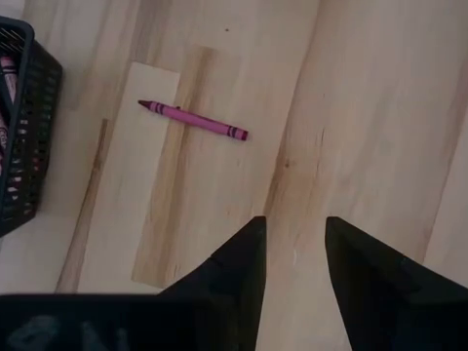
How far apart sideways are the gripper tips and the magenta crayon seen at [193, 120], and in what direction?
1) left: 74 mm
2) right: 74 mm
1) left: 74 mm
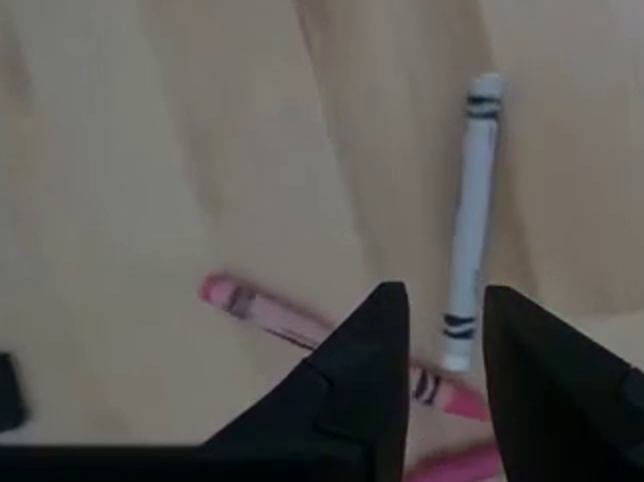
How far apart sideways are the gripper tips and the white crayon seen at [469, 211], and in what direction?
Right: 11 mm.
